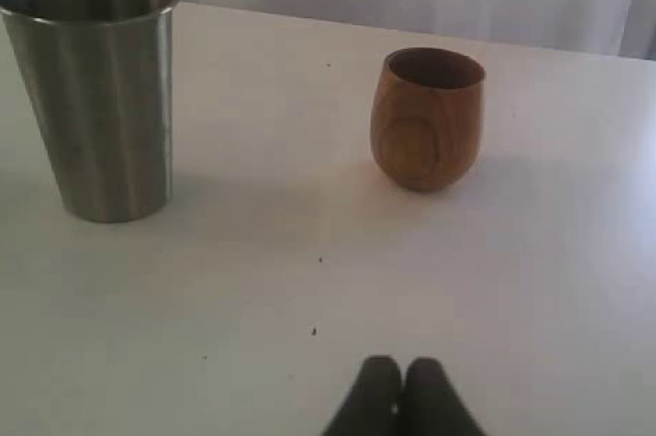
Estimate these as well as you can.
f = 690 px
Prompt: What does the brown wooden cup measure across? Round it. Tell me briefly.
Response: About 7 centimetres across.

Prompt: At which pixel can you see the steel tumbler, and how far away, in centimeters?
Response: (90,94), 34 centimetres

